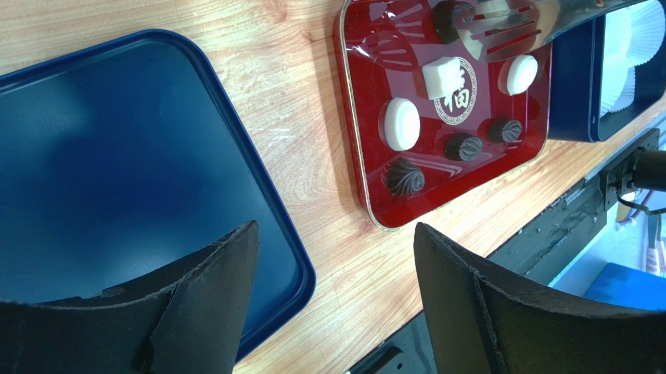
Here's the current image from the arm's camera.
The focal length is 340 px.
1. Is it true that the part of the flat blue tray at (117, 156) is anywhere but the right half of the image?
yes
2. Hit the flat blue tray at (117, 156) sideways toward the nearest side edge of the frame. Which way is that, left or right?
left
